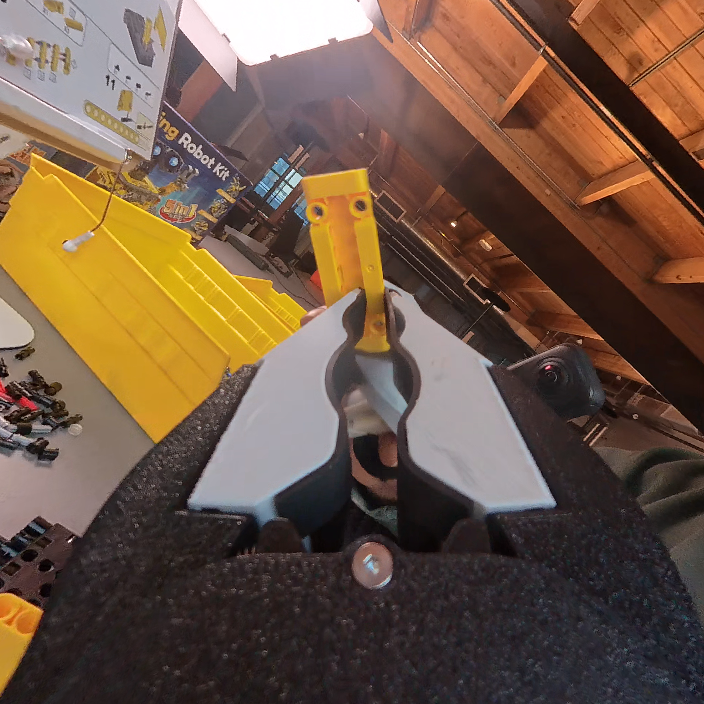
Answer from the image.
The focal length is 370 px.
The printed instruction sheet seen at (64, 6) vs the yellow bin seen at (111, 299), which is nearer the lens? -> The printed instruction sheet.
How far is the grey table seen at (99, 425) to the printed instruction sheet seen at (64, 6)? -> Approximately 270 mm.
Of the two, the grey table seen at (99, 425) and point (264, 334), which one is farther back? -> Point (264, 334).
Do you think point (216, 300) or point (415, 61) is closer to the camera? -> Point (216, 300).
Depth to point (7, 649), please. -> Approximately 108 mm.
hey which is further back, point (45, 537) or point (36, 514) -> Point (36, 514).
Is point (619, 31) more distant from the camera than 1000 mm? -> Yes.
